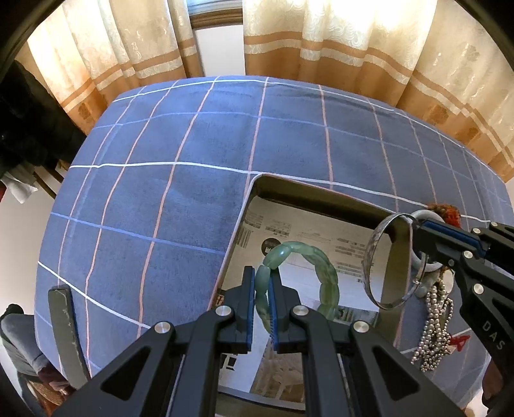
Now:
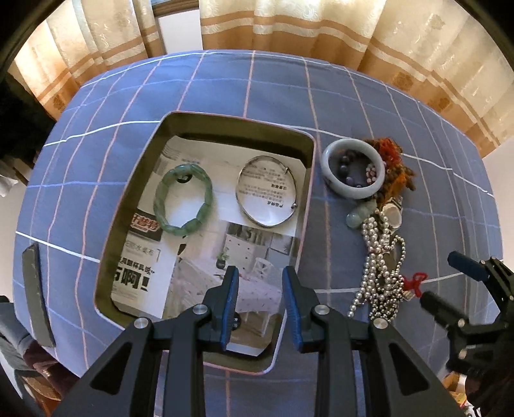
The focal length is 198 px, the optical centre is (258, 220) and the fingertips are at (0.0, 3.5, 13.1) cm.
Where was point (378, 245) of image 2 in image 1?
[437, 311]
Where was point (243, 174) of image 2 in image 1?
[335, 249]
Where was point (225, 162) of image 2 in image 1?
[315, 235]
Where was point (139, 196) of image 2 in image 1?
[225, 274]
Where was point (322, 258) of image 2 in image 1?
[396, 327]
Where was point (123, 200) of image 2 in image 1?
[218, 282]
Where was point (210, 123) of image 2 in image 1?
[301, 189]
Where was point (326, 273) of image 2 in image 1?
[397, 339]
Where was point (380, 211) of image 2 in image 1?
[441, 280]
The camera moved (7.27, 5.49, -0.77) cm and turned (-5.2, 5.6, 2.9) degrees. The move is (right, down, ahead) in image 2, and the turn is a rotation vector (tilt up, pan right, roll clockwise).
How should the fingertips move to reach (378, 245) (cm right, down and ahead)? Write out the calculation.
In image 1: (437, 311)
Lens distortion: too large to triangulate
Depth by eye: about 17.0 cm
Right of the camera: about 11.9 cm
Down from the camera: about 2.5 cm
Offset = (right, down, depth) - fingertips = (11.9, 2.5, 17.0) - (0.0, 3.5, 13.1) = (11.9, -1.0, 3.9) cm
Between the fingers? no
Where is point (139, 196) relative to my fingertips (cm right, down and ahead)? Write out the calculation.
In image 1: (225, 274)
Lens distortion: too large to triangulate
Depth by eye: about 16.4 cm
Right of the camera: about -11.4 cm
Down from the camera: about -2.3 cm
Offset = (right, down, depth) - fingertips = (-11.4, -2.3, 16.4) - (0.0, 3.5, 13.1) = (-11.4, -5.8, 3.3) cm
Between the fingers? no
